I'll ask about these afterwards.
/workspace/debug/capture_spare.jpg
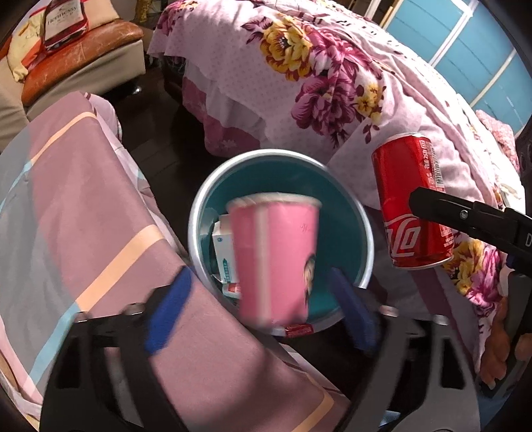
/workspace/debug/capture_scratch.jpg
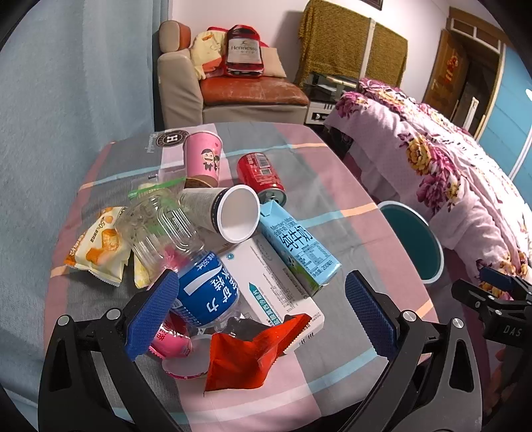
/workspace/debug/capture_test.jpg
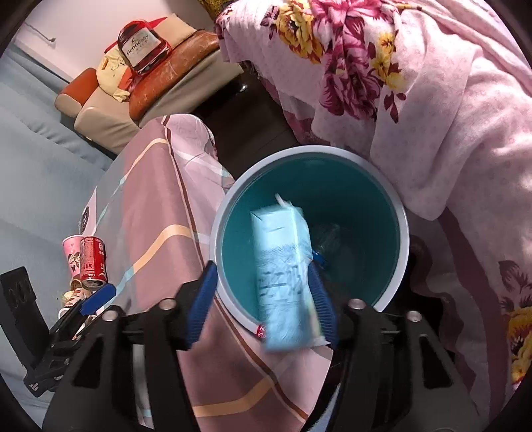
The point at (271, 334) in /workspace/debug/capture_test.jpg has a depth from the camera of one hundred sixty-nine millimetres.
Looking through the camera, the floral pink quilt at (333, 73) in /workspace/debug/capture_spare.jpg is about two hundred nineteen millimetres away.
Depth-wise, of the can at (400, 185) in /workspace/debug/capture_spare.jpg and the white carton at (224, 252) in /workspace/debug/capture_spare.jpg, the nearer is the can.
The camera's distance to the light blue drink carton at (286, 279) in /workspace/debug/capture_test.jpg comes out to one hundred eighty-five millimetres.
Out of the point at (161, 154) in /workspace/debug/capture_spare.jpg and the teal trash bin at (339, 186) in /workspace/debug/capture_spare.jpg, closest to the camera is the teal trash bin at (339, 186) in /workspace/debug/capture_spare.jpg.
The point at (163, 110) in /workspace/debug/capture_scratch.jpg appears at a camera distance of nine hundred thirty-seven millimetres.
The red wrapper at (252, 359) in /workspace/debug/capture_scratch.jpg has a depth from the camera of one hundred fourteen millimetres.
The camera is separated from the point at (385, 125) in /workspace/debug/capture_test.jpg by one hundred fifty-six millimetres.
